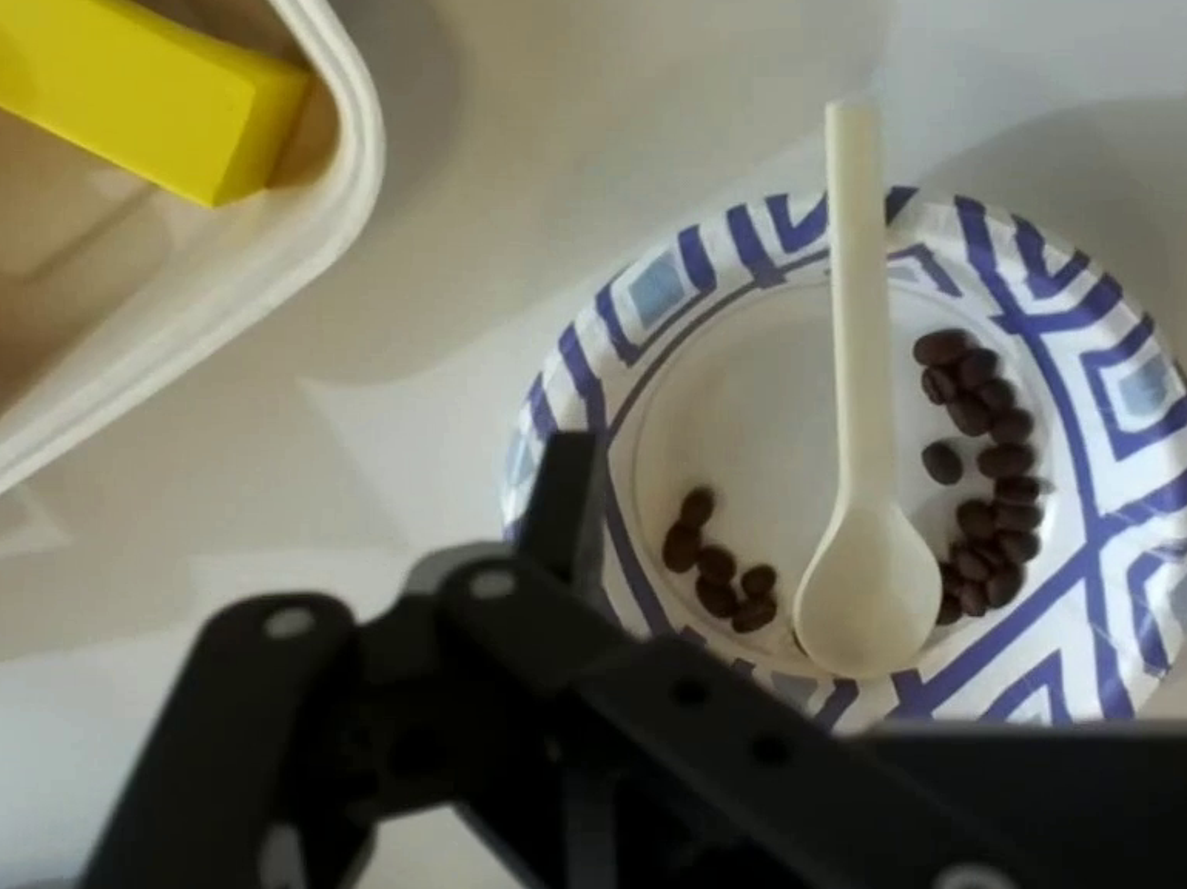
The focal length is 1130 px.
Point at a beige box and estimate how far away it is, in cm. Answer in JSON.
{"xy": [350, 99], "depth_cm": 21.8}
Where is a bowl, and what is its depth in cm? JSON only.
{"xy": [1136, 385], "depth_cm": 23.0}
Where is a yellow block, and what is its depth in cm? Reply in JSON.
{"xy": [111, 76], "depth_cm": 22.4}
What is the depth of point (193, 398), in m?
0.280
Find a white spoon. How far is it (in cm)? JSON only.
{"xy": [860, 405], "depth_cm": 24.1}
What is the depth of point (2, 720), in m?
0.309
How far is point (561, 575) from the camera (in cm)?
12.5
